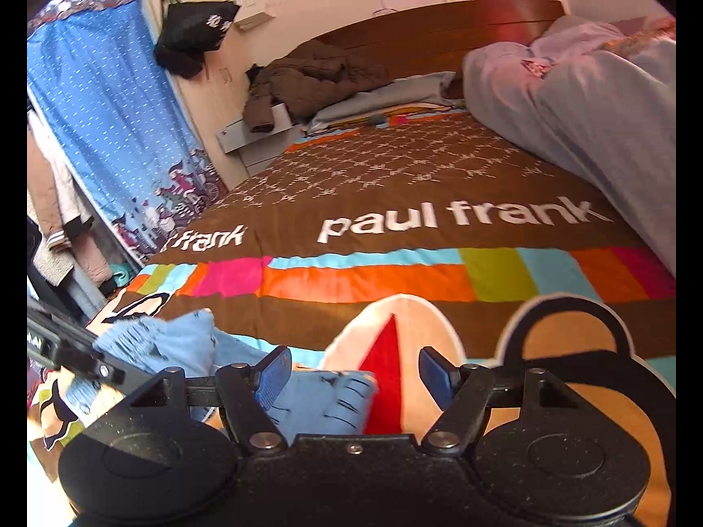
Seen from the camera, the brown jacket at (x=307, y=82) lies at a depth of 118.0cm.
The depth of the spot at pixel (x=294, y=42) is 139.4cm.
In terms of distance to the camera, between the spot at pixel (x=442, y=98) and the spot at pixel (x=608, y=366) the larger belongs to the spot at pixel (x=442, y=98).
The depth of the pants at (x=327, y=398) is 19.7cm.
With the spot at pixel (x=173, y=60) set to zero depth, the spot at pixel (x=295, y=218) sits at -38.7cm.
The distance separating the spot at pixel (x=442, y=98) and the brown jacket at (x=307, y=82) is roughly 61.5cm.
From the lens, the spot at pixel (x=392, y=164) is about 63.0cm away.
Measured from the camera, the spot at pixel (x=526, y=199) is 36.3cm away.
